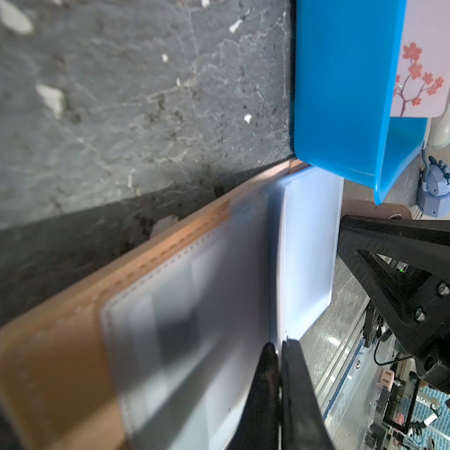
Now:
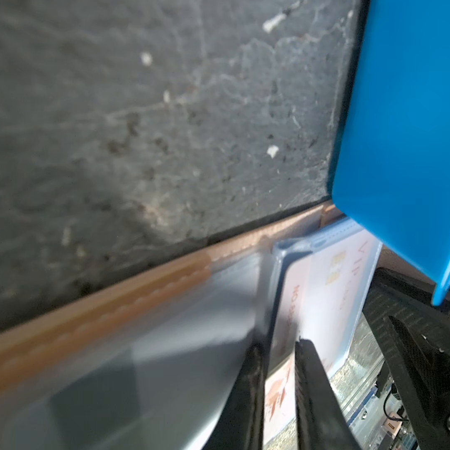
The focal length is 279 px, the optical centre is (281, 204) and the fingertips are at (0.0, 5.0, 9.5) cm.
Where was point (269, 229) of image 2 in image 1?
[253, 178]
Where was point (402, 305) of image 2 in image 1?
[366, 237]
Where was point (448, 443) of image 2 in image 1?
[419, 329]
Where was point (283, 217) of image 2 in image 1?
[262, 171]
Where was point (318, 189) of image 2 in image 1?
[284, 148]
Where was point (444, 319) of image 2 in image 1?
[397, 238]
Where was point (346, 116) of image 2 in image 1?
[294, 88]
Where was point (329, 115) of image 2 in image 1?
[282, 89]
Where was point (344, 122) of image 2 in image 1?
[294, 92]
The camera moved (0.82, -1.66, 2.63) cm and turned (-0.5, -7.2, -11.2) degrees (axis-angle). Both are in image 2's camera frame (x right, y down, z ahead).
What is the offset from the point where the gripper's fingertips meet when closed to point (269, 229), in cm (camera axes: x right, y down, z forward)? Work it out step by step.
In image 1: (253, 178)
Lens distortion: small
Corrected for the turn = (253, 178) rotated by (0.5, 7.2, 11.2) degrees = (294, 174)
Disparity in y = 174 − 229 = -55 px
Pixels from centre = 174 − 204 = -30 px
Depth = (focal length × move down − pixels from centre × move ahead) ÷ disparity = (279 × (-1.66) − (-30) × 2.63) ÷ (-55) = (-463.14 − (-78.9)) ÷ (-55) = -384.24 ÷ (-55) = 7.0 cm
Right of the camera = (x − centre x) × depth ÷ focal length = (269 − 281) × 7.0 ÷ 279 = -0.3 cm
Down from the camera = (y − centre y) × depth ÷ focal length = (229 − 204) × 7.0 ÷ 279 = 0.6 cm
From the fingertips = (right, down, depth) − fingertips = (-0.3, 0.6, 7.0) − (0.0, 5.0, 9.5) = (-0.3, -4.4, -2.5) cm
If I closed now, would that point be between the fingertips? no
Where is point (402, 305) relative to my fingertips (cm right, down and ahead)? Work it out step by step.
In image 1: (366, 237)
Lens distortion: small
Corrected for the turn = (366, 237) rotated by (0.5, 7.2, 11.2) degrees = (397, 256)
Disparity in y = 256 − 305 = -49 px
Pixels from centre = 256 − 204 = 52 px
Depth = (focal length × move down − pixels from centre × move ahead) ÷ disparity = (279 × (-1.66) − 52 × 2.63) ÷ (-49) = (-463.14 − 136.76) ÷ (-49) = -599.9 ÷ (-49) = 12.2 cm
Right of the camera ≈ 5.3 cm
Down from the camera ≈ 4.1 cm
From the fingertips = (right, down, depth) − fingertips = (5.3, 4.1, 12.2) − (0.0, 5.0, 9.5) = (5.3, -0.9, 2.7) cm
If I closed now, would that point be between the fingertips? no
